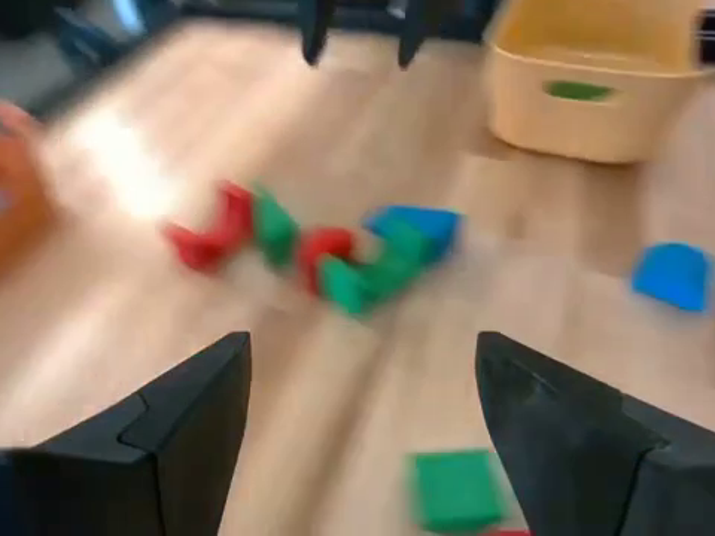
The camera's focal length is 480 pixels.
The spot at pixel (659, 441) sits 6 cm from the camera.
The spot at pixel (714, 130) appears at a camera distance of 40 cm.
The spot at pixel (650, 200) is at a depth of 35 cm.
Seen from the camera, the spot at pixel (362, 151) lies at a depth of 40 cm.
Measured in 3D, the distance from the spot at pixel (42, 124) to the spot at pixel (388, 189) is 36 cm.
